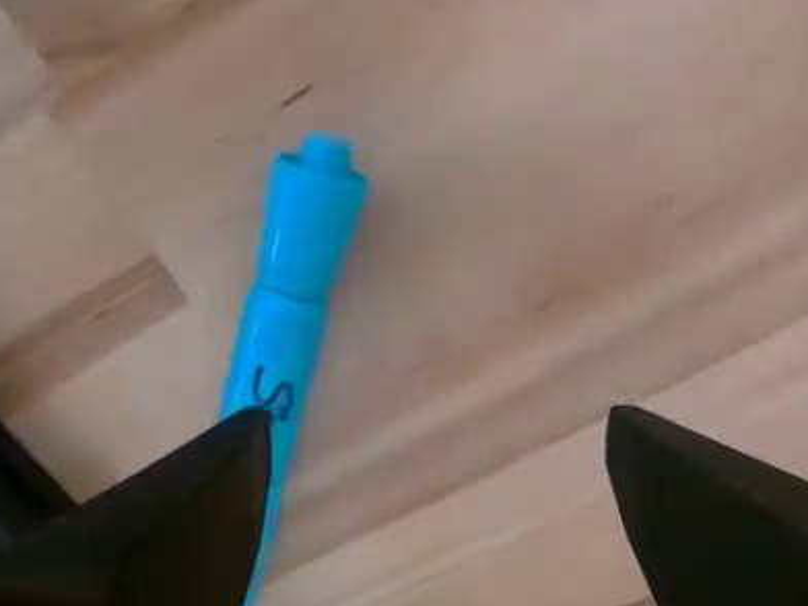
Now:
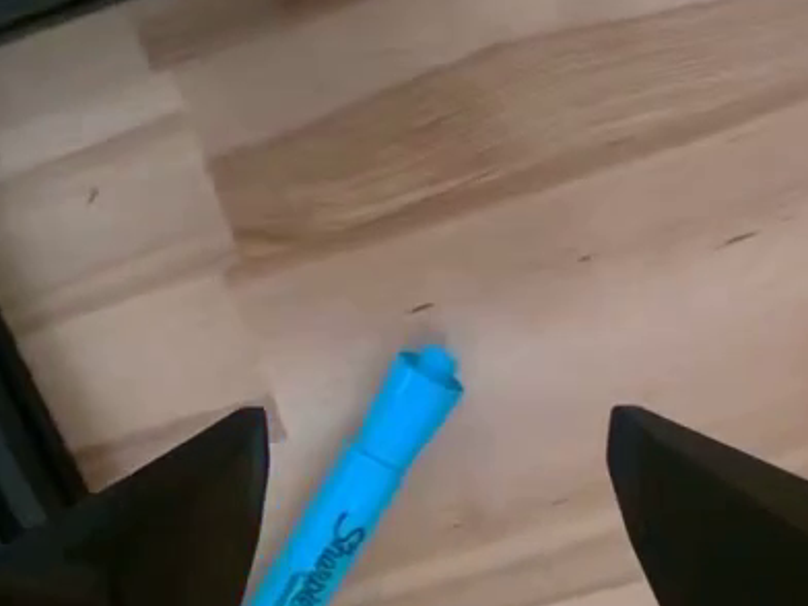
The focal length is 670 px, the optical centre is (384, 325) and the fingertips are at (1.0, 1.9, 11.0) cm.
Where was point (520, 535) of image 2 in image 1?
[502, 362]
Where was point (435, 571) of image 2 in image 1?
[414, 426]
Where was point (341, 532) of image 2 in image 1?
[262, 392]
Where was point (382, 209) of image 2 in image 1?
out of view
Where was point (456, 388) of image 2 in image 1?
[358, 180]
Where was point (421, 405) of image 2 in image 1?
[321, 212]
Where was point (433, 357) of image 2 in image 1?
[318, 149]
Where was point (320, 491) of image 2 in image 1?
[236, 351]
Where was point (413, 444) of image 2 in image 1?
[325, 264]
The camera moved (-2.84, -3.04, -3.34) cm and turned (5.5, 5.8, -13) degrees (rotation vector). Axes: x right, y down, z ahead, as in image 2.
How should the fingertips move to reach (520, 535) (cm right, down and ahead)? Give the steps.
In image 1: (502, 362)
Lens distortion: small
With the camera's turn undone = (502, 362) rotated by (-5.5, -5.8, 13) degrees = (416, 444)
Shift in x = 416 - 520 = -104 px
Pixels from centre = 416 - 384 = 32 px
Depth = (focal length * move right - pixels from centre * move ahead) / shift = (670 * (-2.84) - 32 * (-3.34)) / (-104) = (-1902.8 - (-106.88)) / (-104) = -1795.92 / (-104) = 17.3 cm
Right of the camera = (x - centre x) * depth / focal length = (520 - 384) * 17.3 / 670 = 3.5 cm
Down from the camera = (y - centre y) * depth / focal length = (535 - 325) * 17.3 / 670 = 5.4 cm
Offset = (right, down, depth) - fingertips = (3.5, 5.4, 17.3) - (1.0, 1.9, 11.0) = (2.5, 3.5, 6.3) cm
Between the fingers? no
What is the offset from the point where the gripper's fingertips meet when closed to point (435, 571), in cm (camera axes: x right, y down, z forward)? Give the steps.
In image 1: (414, 426)
Lens distortion: small
With the camera's turn undone = (414, 426) rotated by (-5.5, -5.8, 13) degrees = (315, 489)
Shift in x = 315 - 435 = -120 px
Pixels from centre = 315 - 384 = -69 px
Depth = (focal length * move right - pixels from centre * move ahead) / shift = (670 * (-2.84) - (-69) * (-3.34)) / (-120) = (-1902.8 - 230.46) / (-120) = -2133.26 / (-120) = 17.8 cm
Right of the camera = (x - centre x) * depth / focal length = (435 - 384) * 17.8 / 670 = 1.4 cm
Down from the camera = (y - centre y) * depth / focal length = (571 - 325) * 17.8 / 670 = 6.5 cm
Offset = (right, down, depth) - fingertips = (1.4, 6.5, 17.8) - (1.0, 1.9, 11.0) = (0.4, 4.6, 6.8) cm
Between the fingers? no
